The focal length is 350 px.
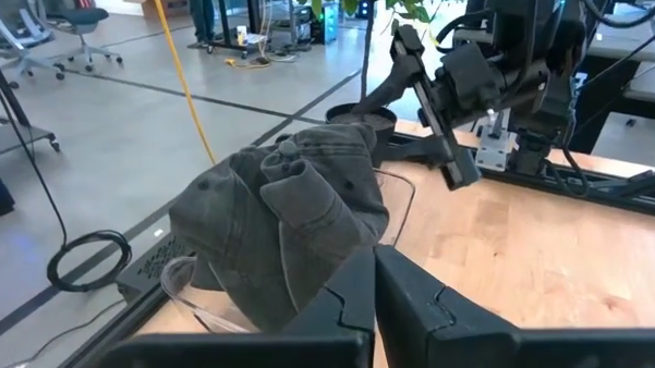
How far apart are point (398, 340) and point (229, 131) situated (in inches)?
107.74

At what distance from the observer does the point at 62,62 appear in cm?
393.0

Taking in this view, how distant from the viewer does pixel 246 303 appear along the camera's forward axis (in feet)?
1.009

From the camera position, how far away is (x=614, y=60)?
79.3cm

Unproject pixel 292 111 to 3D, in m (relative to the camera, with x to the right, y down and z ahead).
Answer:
(-0.291, -0.604, 2.977)

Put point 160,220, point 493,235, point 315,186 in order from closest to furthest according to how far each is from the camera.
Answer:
point 315,186 → point 493,235 → point 160,220

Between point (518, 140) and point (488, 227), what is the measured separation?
183 mm

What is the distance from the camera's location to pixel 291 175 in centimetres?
26.9

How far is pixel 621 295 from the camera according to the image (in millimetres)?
400

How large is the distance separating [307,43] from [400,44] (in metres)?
4.816

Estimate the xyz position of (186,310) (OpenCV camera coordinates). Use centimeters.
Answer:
(-15.4, 14.0, 38.7)

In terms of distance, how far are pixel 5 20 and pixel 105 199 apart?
2.583m

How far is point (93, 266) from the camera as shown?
1.498 meters

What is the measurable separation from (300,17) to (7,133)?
3461 mm

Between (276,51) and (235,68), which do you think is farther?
(276,51)

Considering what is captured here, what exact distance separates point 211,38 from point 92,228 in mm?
3745

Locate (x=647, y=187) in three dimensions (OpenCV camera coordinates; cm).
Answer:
(48.4, 0.6, 51.5)

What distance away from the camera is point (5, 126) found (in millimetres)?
2407

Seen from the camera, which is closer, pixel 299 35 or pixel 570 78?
pixel 570 78

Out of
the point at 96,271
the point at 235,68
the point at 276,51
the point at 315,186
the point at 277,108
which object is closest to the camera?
the point at 315,186

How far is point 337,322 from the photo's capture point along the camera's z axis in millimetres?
60

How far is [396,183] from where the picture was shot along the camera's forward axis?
59.6 centimetres

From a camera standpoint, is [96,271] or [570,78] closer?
[570,78]
